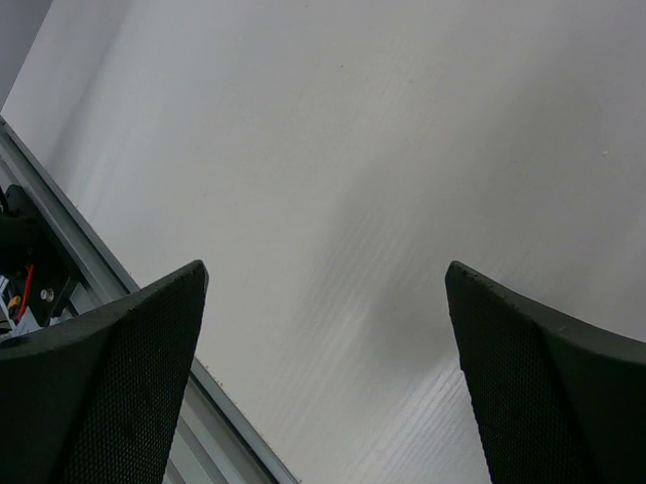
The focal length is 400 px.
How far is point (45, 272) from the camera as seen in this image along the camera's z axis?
37.9 cm

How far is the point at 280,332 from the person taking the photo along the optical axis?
0.265 m

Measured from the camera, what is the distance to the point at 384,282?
0.239 meters

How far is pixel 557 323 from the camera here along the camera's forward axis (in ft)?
0.285

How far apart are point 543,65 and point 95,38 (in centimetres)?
46.2

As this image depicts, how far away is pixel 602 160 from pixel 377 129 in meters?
0.121

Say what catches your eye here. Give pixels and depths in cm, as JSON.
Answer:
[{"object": "rail", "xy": [93, 259], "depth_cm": 36.5}]

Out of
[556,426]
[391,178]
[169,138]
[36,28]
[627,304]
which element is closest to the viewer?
[556,426]

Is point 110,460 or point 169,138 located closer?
point 110,460

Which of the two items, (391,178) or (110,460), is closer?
(110,460)

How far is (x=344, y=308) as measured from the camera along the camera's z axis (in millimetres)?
248

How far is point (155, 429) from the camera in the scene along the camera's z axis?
11.0 cm

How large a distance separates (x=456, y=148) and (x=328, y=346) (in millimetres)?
138

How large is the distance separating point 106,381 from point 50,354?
2.1 cm

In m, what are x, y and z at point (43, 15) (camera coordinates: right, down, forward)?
(-0.363, -0.294, 0.531)

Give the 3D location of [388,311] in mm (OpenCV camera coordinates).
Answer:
(37, 41, 235)

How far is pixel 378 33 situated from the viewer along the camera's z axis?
0.269 metres

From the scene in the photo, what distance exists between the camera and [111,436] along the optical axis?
0.299 ft
